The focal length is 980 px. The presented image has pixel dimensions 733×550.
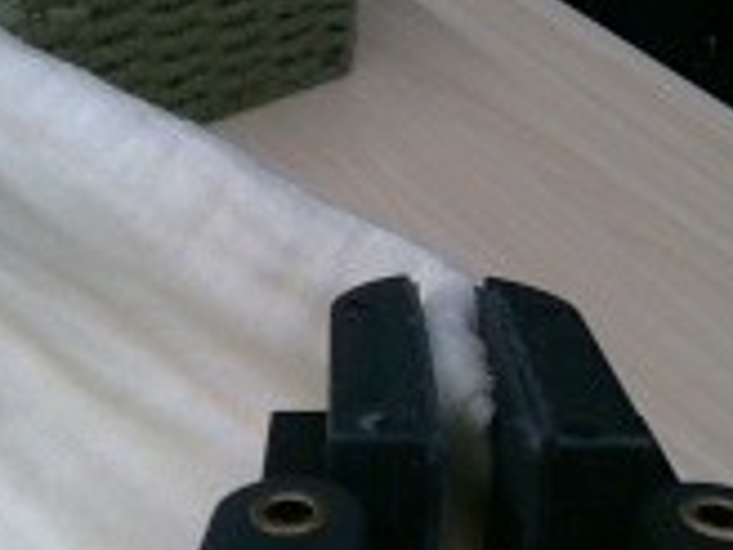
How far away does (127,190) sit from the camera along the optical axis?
0.108 m

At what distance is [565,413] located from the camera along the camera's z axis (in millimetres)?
76

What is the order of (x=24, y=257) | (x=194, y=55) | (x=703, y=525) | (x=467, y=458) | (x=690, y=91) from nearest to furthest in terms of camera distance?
(x=703, y=525), (x=467, y=458), (x=24, y=257), (x=194, y=55), (x=690, y=91)

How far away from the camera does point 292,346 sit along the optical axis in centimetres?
10.4

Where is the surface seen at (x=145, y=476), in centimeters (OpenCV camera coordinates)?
(-2.4, 2.2, 10.4)

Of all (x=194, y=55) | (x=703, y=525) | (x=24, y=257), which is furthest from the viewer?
(x=194, y=55)

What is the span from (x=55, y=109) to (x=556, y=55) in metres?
0.407

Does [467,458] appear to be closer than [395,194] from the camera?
Yes

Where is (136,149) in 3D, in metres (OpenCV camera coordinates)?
(-0.026, -0.014, 0.110)

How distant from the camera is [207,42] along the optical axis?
405 mm

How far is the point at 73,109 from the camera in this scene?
11.2cm

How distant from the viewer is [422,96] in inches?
17.91

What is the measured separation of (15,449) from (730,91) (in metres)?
1.681

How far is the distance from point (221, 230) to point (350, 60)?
0.367 metres

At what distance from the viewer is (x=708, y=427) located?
1.099 feet

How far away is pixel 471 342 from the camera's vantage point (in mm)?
97

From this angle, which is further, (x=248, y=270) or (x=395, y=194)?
(x=395, y=194)

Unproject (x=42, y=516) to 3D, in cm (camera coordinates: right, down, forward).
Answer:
(-3.5, 2.6, 10.5)

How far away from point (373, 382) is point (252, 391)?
0.092 ft

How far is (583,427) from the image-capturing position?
2.94 inches

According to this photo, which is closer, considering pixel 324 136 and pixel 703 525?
pixel 703 525

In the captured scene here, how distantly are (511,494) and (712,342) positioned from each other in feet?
1.000

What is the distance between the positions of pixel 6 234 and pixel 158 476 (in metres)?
0.034
